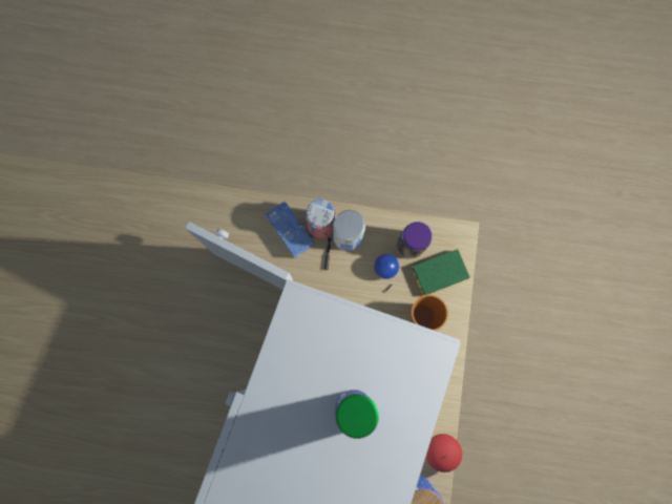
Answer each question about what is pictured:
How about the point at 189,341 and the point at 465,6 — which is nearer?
the point at 189,341

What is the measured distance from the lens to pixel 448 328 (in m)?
1.263

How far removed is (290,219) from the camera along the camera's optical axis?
4.154 ft

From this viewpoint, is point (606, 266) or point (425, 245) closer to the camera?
point (425, 245)

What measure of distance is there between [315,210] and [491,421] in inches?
49.16

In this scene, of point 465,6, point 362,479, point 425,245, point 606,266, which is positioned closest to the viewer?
point 362,479

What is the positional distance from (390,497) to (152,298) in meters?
0.666

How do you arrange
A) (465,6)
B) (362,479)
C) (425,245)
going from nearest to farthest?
(362,479)
(425,245)
(465,6)

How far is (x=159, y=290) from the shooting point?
127.2cm

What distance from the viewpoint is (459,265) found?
1.263 metres

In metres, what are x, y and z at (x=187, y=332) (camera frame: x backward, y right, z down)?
(-1.255, -0.328, 0.177)

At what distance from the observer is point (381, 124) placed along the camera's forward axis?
2.234 m

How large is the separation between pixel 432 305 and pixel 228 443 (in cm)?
52.5

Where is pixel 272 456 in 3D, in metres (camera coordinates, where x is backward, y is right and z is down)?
(-0.957, -0.107, 0.344)

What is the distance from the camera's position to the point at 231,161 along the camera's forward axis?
220.0 centimetres

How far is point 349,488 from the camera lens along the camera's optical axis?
3.113 ft

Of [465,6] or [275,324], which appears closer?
[275,324]

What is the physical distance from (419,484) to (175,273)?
682 millimetres

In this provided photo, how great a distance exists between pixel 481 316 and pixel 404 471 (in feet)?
4.029

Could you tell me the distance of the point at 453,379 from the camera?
1.242m

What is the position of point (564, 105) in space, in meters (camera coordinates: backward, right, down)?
(-2.256, 0.906, -0.581)

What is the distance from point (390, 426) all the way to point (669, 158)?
186.4 cm

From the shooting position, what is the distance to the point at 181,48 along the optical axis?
2.284 metres
